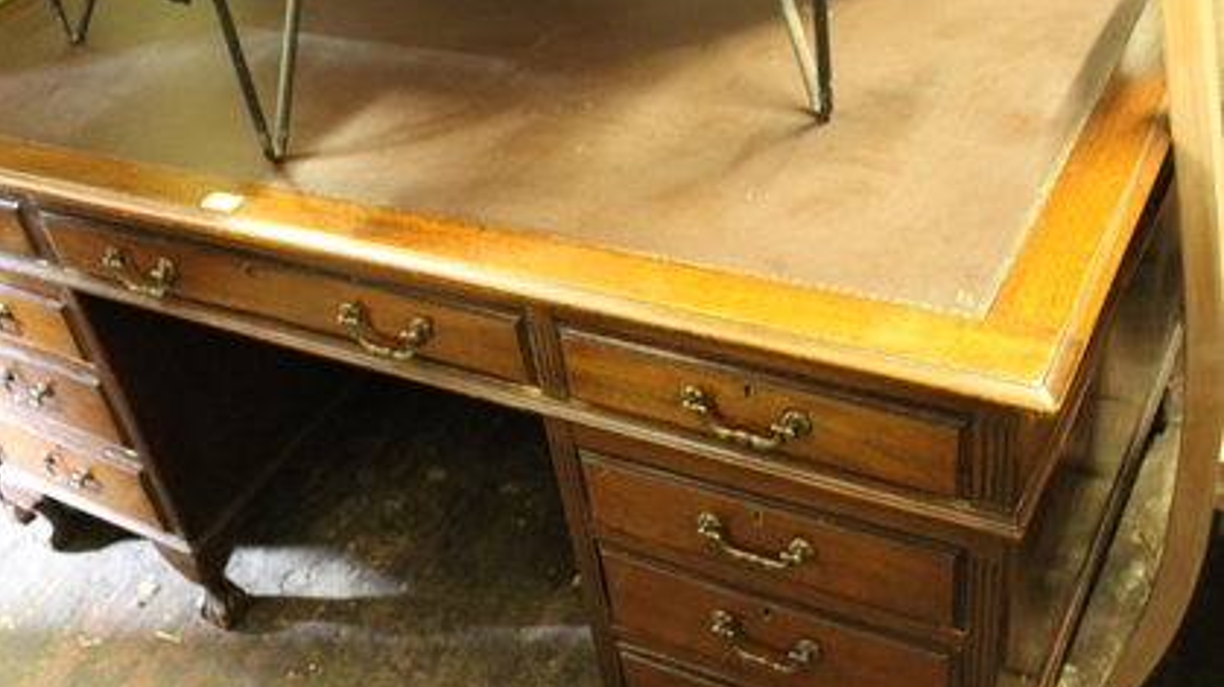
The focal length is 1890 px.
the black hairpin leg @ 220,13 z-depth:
2050 millimetres
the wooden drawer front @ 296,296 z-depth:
2123 millimetres
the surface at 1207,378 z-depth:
1988 millimetres
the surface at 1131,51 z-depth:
1953 millimetres
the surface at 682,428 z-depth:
1913 millimetres
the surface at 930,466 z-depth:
1778 millimetres
